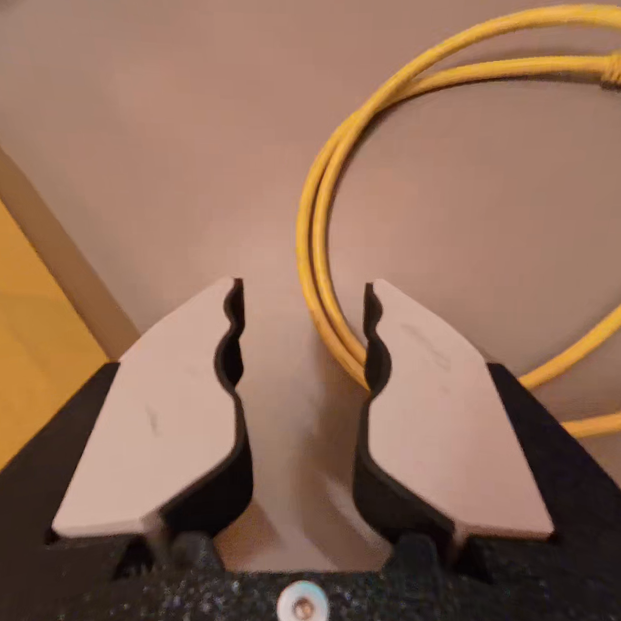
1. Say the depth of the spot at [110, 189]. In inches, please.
9 in
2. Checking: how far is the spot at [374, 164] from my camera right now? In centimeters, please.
20 cm
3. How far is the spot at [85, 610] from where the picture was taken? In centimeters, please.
5 cm
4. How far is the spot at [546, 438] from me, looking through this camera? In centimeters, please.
7 cm
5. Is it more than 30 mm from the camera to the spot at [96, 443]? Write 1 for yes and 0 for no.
1
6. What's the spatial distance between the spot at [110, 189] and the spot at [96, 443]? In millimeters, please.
196 mm
